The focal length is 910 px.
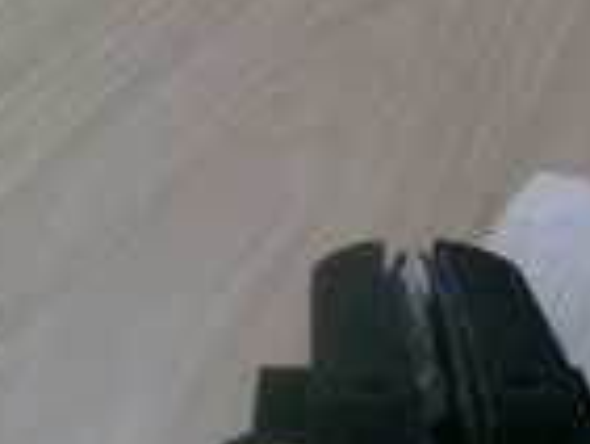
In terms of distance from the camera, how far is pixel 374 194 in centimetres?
25.6

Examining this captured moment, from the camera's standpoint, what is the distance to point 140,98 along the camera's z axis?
0.853ft

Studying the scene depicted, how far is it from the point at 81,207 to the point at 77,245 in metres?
0.012

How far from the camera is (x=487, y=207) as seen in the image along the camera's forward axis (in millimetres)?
261

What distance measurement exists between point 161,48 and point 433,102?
8.4 cm

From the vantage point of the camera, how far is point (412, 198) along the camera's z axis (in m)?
0.258

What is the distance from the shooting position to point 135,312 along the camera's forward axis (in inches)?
8.62

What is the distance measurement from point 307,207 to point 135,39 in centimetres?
7.6

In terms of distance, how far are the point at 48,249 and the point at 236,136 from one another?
0.064 m

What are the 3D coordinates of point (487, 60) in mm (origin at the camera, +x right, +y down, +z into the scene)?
(64, -53, 300)

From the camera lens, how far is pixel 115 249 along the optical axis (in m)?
0.228

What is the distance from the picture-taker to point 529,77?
29.9 cm

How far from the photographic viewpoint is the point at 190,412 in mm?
206

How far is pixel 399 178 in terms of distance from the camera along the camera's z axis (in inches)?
10.28

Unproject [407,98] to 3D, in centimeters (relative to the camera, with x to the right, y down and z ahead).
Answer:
(3.5, -3.8, 28.2)

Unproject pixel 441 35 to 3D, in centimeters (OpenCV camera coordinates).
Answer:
(4.9, -6.2, 30.3)

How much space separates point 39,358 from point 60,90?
8.4 centimetres
